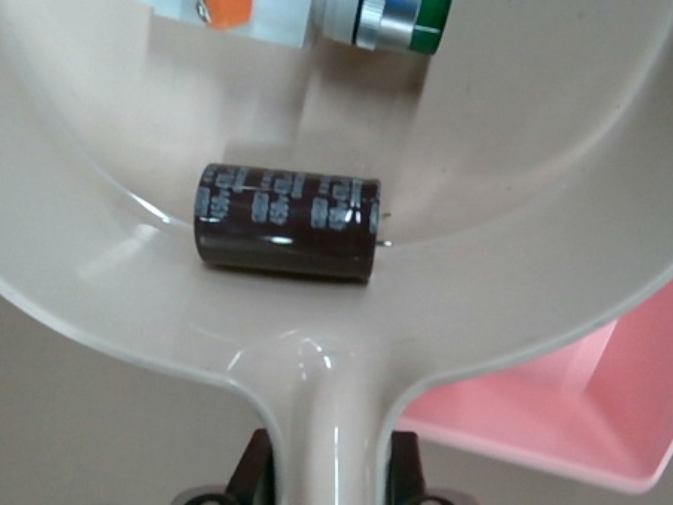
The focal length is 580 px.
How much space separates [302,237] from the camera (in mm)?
165

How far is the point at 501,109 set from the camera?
0.174 m

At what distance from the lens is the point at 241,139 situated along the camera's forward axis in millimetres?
182

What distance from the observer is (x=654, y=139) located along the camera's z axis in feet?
0.514

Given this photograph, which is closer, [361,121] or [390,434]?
[390,434]

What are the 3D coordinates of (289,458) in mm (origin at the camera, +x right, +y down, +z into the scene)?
(-11, 50, 139)

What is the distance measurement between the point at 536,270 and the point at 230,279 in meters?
0.090

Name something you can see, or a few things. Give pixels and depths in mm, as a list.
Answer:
- black block (286, 221): 164 mm
- bin (663, 380): 365 mm

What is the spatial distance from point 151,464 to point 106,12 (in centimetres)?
38.5

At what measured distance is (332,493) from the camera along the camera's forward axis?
0.133 m

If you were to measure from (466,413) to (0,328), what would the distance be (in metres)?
0.339

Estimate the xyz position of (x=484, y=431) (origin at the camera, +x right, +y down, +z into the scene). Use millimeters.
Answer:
(89, 107, 338)

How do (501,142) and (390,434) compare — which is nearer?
(390,434)

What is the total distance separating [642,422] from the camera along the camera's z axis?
369mm

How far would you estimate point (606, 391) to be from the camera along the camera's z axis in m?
0.415

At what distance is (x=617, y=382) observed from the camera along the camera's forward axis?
40.7cm

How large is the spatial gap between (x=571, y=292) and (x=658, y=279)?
2.2cm

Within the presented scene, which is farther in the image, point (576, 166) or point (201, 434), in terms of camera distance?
point (201, 434)
